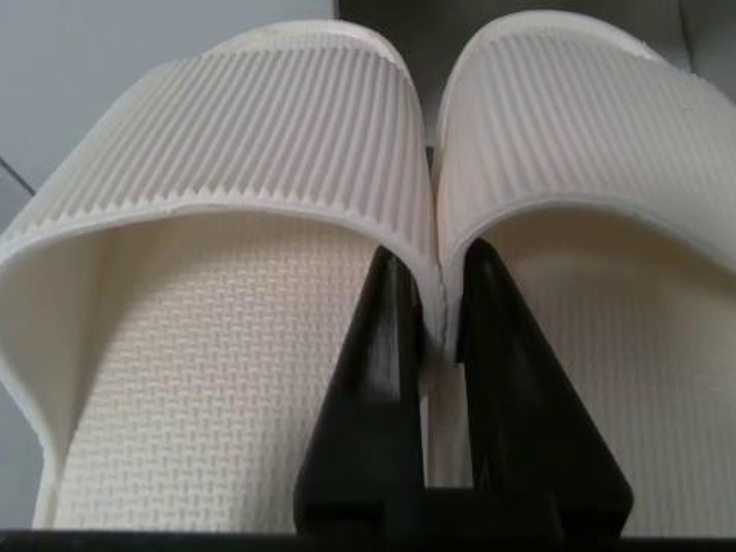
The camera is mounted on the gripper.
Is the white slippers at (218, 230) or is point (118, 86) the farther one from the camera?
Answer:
point (118, 86)
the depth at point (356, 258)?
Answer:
144 millimetres
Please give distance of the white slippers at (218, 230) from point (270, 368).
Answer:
37 millimetres
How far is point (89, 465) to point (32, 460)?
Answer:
699 millimetres
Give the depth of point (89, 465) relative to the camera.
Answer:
132 millimetres
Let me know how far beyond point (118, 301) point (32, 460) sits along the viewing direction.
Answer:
540 millimetres
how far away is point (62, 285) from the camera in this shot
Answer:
136 millimetres
